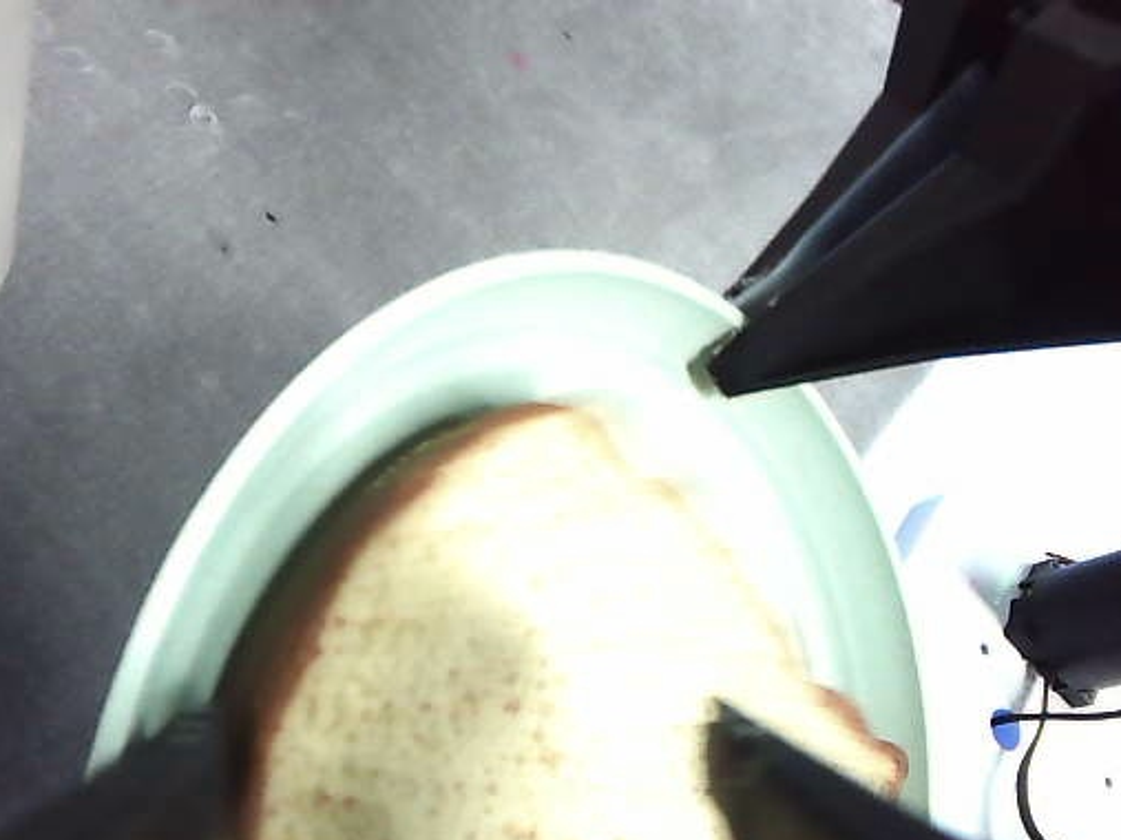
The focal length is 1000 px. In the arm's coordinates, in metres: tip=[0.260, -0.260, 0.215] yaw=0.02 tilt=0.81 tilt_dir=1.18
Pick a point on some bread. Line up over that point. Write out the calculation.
Bread: pixel (518, 730)
Where the gripper would land: (453, 739)
Gap right in the picture ≈ 0.010 m
Gap up in the picture ≈ 0.002 m
Picture right, in the arm's axes = (cos(yaw), sin(yaw)) = (cos(0.02), sin(0.02)) = (1.000, 0.020)
Picture up, in the arm's axes = (-sin(yaw), cos(yaw)) = (-0.020, 1.000)
Move = gap right × picture right + gap up × picture up = 0.010 × (1.000, 0.020) + 0.002 × (-0.020, 1.000) = (0.010, 0.002) m
Target = tip + move = (0.260, -0.260) + (0.010, 0.002) = (0.270, -0.258) m
Distance to move = √(0.010² + 0.002²) = 0.010 m
Lined up before the move (within 0.02 m)? 0.010 < 0.02, so yes
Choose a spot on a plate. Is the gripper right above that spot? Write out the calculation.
Plate: pixel (407, 352)
Where the gripper would land: (453, 739)
Gap right in the picture ≈ -0.011 m
Gap up in the picture ≈ 0.052 m
Picture right, in the arm's axes = (cos(yaw), sin(yaw)) = (cos(0.02), sin(0.02)) = (1.000, 0.020)
Picture up, in the arm's axes = (-sin(yaw), cos(yaw)) = (-0.020, 1.000)
Move = gap right × picture right + gap up × picture up = -0.011 × (1.000, 0.020) + 0.052 × (-0.020, 1.000) = (-0.012, 0.052) m
Target = tip + move = (0.260, -0.260) + (-0.012, 0.052) = (0.248, -0.208) m
Distance to move = √((-0.012)² + 0.052²) = 0.053 m
Lined up (within 0.02 m)? 0.053 ≥ 0.02, so no
